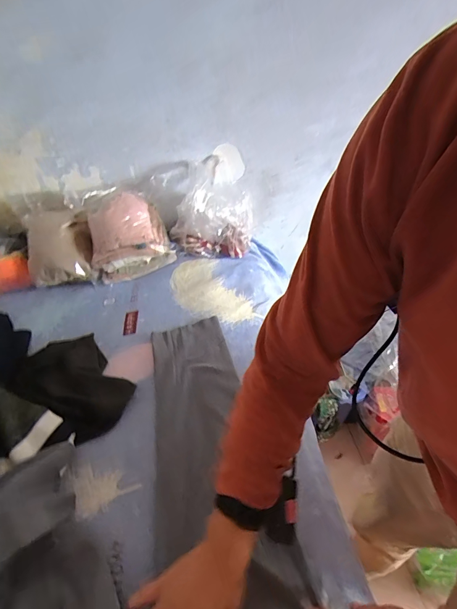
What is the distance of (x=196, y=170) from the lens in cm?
93.3

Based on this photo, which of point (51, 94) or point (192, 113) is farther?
point (192, 113)

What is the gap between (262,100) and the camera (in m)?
0.853

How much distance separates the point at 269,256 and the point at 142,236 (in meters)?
0.371

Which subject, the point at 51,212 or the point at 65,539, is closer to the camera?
the point at 65,539

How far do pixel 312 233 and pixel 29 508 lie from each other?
1.583 feet

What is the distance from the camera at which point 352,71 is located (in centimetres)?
86.2

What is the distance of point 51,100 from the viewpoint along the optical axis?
0.746 m

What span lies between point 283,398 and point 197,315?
1.408 ft

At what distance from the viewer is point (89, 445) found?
58.5 cm

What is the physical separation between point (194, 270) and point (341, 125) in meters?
0.541

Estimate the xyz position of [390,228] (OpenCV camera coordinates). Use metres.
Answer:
(0.109, -0.051, 0.239)

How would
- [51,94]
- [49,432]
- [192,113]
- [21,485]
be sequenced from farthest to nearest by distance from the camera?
[192,113] > [51,94] > [49,432] > [21,485]

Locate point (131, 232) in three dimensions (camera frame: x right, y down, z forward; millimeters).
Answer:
(-228, -170, 834)

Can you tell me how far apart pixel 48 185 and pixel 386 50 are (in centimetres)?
93.1

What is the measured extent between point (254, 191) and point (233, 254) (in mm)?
206

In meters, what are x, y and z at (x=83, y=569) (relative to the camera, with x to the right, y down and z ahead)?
(-0.185, 0.338, 0.452)

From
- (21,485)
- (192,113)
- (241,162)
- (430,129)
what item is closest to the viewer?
(430,129)

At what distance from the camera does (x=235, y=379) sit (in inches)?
25.53

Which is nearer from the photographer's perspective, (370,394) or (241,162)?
(241,162)

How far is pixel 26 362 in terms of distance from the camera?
0.689m

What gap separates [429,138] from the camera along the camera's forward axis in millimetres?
207

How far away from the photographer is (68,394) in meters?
0.632
